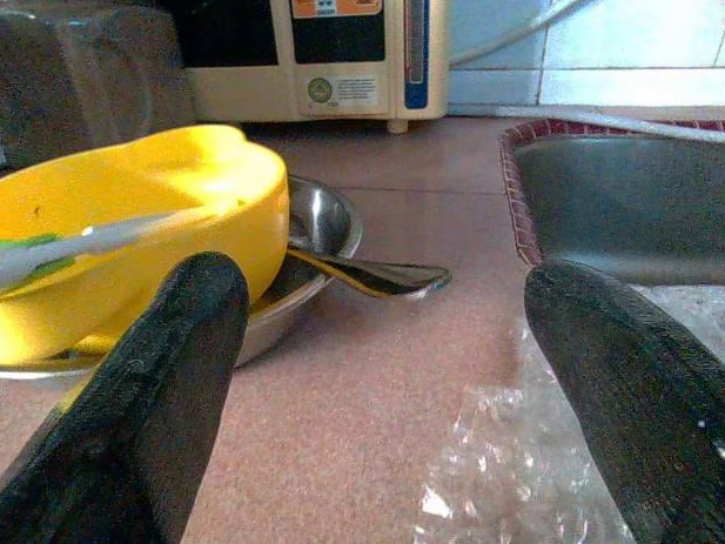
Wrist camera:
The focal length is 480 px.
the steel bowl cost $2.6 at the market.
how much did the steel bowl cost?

the steel bowl cost $2.6.

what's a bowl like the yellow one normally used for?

holding or serving food

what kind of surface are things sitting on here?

they're on a pinkish-brown speckled counter.

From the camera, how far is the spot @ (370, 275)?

The spot @ (370, 275) appears at a camera distance of 164 mm.

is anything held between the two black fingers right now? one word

no

